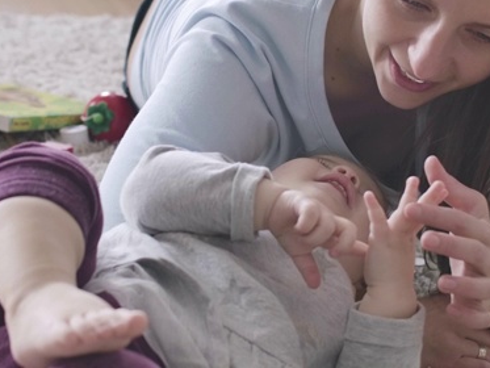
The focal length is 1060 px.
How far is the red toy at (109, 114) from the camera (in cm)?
160.1
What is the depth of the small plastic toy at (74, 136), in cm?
158.4
